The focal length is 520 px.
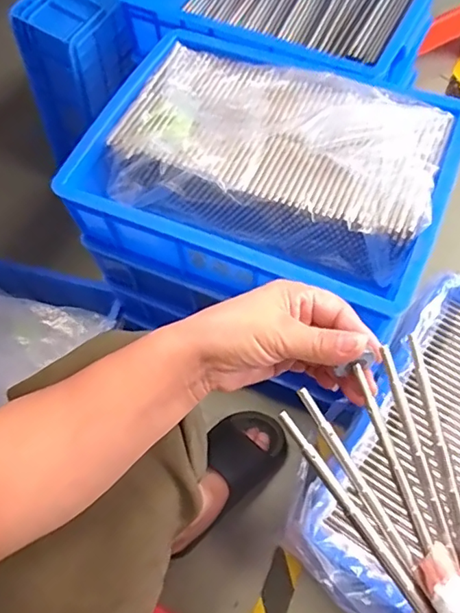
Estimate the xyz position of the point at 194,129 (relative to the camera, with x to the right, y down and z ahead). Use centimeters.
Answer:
(-4.2, -21.1, 61.1)

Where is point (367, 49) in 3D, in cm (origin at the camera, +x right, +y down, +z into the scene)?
(18.9, -35.4, 70.5)

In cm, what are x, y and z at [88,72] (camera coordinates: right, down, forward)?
(-22.1, -36.5, 80.1)

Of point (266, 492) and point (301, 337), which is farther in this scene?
point (266, 492)

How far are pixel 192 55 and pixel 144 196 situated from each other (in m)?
0.212

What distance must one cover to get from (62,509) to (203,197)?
0.392 meters

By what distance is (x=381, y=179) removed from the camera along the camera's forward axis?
570 mm

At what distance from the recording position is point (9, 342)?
82.2cm

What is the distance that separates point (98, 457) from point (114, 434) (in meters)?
0.018

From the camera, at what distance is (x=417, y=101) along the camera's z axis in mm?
604

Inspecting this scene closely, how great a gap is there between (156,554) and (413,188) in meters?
0.441

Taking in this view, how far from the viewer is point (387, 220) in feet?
1.801

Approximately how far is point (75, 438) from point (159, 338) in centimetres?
8.3

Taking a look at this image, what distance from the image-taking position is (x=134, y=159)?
612 mm

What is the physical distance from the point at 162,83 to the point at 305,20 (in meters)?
0.302

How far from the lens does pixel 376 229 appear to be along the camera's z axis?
0.548 metres

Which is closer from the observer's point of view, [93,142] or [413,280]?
[413,280]

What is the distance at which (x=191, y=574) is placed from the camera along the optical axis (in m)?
0.753

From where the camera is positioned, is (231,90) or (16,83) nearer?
(231,90)

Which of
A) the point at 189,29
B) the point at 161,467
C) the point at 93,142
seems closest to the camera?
the point at 161,467

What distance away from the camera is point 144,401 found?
34.6 centimetres

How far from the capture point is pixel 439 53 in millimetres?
1187

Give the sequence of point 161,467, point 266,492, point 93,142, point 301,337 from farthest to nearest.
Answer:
1. point 266,492
2. point 93,142
3. point 161,467
4. point 301,337
